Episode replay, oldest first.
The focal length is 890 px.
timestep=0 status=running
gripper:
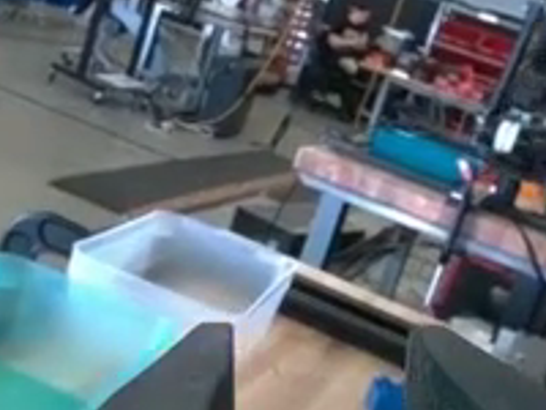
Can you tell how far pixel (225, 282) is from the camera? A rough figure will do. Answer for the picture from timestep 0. 74 cm
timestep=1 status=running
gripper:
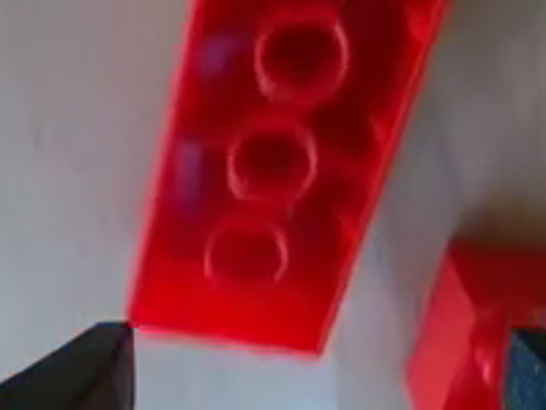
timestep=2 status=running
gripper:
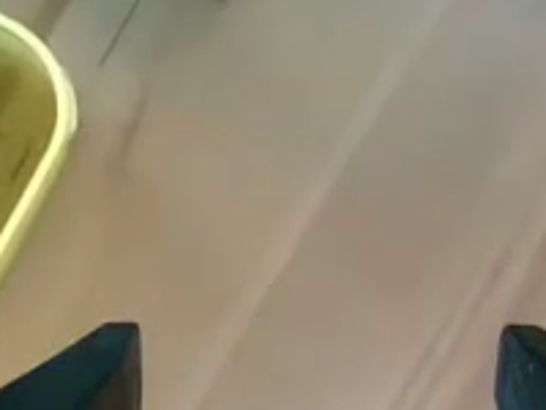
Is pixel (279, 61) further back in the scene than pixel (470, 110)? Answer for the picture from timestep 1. no
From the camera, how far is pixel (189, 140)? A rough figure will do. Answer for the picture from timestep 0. 587 cm
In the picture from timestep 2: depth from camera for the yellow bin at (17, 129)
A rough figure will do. 24 cm
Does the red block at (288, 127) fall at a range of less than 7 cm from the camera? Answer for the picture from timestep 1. no
